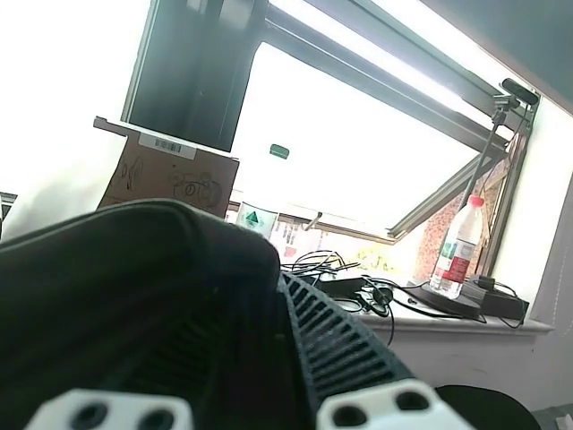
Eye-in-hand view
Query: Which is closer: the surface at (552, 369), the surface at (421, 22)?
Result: The surface at (421, 22), by the look of it.
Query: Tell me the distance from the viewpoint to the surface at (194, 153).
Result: Close to 47.7 cm.
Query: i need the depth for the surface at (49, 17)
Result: About 54.2 cm.
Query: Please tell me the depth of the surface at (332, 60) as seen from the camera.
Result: Approximately 77.9 cm.
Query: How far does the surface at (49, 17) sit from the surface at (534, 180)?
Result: Looks like 113.3 cm.
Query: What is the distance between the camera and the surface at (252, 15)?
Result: Looks like 57.4 cm.
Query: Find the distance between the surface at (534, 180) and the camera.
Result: Close to 108.5 cm.
